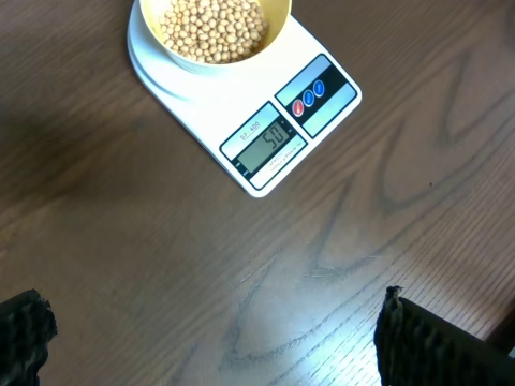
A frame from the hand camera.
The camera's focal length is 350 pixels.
| the display at (273, 138) lateral side vs the fingertips | right |
| side offset from the fingertips to the blue button at (318, 87) | right 97mm |
| the scale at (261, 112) observed depth | 327mm |
| Own-frame vertical end effector shift toward the blue button at (318, 87) | up |
| the scale side-to-side offset from the gripper axis | right 41mm |
| TCP advance needed to reach the blue button at (318, 87) | 277mm |
